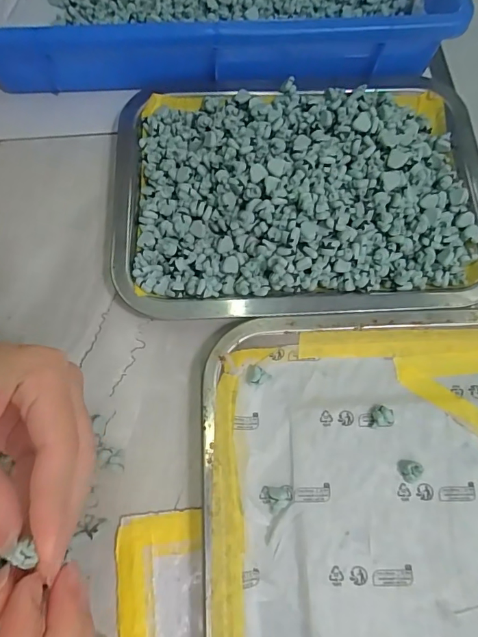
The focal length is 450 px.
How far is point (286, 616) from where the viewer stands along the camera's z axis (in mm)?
246

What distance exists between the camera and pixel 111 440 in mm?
278

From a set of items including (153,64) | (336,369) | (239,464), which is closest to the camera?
(239,464)

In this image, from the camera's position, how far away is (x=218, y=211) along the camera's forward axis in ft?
1.015

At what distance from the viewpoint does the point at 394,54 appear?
1.181ft

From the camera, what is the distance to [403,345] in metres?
0.295

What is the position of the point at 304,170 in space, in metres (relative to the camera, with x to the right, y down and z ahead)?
(0.043, -0.097, 0.295)

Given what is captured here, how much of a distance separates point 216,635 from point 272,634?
3.6cm

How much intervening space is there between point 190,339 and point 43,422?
13.0 centimetres

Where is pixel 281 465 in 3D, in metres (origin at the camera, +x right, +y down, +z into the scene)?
(0.026, 0.090, 0.272)

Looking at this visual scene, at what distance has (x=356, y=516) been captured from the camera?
260mm

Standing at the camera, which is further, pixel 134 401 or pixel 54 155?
pixel 54 155

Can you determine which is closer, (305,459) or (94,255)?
(305,459)

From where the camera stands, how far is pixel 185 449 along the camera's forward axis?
274mm

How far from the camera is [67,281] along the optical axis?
31.4cm

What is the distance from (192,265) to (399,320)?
141mm

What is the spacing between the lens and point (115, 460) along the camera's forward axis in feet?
0.872

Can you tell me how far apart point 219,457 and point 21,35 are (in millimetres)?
313

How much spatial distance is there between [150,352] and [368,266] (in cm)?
15.7

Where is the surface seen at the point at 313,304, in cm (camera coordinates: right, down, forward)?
(4.8, -0.9, 29.1)

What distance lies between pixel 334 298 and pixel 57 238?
0.665 ft

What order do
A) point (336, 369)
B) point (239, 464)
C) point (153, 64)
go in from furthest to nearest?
point (153, 64), point (336, 369), point (239, 464)

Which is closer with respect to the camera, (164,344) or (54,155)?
(164,344)
